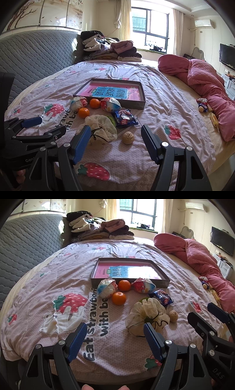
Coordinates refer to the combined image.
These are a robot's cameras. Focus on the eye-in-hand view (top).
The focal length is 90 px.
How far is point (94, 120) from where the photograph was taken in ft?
0.687

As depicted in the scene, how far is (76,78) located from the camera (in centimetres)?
59.8

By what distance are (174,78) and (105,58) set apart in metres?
1.089

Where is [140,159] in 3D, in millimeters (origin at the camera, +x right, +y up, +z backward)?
(57, -135, -178)

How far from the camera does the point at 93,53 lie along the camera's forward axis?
132.4cm

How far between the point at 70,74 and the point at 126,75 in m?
0.484

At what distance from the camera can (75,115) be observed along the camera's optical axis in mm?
294

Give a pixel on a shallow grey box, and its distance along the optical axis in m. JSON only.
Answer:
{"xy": [141, 94], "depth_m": 0.428}

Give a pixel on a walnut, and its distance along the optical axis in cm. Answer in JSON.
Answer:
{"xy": [128, 138], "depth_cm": 21.4}

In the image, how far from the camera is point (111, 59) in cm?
134.9

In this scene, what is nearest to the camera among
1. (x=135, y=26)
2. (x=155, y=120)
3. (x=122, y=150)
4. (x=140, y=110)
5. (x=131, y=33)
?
(x=122, y=150)

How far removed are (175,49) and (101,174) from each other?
10.773 ft

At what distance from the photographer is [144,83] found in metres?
0.573

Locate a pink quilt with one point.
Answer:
(205, 79)

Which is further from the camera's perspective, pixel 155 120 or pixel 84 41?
pixel 84 41

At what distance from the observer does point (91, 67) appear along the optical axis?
840mm

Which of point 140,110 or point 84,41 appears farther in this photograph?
point 84,41

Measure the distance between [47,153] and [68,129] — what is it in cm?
20.9

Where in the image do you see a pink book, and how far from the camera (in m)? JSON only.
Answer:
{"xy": [132, 94], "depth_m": 0.434}

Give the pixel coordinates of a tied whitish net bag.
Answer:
(101, 126)

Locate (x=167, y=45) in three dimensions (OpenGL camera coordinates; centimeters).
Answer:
(205.2, 229.0, -266.2)

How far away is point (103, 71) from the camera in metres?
0.725

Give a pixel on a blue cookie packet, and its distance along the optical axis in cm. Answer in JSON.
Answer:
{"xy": [125, 118], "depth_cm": 26.1}
